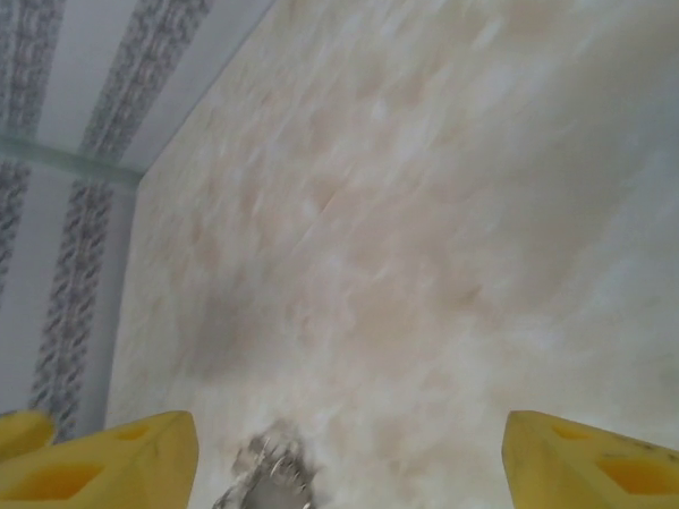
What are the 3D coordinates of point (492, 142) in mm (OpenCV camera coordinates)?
(71, -52, 206)

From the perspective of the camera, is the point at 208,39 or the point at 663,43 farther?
the point at 208,39

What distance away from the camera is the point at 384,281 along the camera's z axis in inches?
9.72

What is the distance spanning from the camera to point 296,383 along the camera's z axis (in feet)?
0.97

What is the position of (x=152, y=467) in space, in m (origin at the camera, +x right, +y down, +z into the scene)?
(-0.032, 0.036, 0.075)

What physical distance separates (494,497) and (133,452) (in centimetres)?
15.1

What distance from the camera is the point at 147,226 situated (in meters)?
0.73

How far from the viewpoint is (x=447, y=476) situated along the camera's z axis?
0.19 m

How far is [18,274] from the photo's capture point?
2.436 ft

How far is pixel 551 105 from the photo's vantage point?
0.606ft

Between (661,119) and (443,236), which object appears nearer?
(661,119)

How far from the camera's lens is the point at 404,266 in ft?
0.78

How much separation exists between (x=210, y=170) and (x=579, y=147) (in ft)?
1.42

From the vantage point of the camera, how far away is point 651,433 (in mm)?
134

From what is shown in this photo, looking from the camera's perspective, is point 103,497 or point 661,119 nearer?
point 103,497

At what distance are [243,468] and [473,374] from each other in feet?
0.73

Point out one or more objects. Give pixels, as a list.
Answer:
- blurred ring (270, 486)

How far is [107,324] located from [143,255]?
182 millimetres
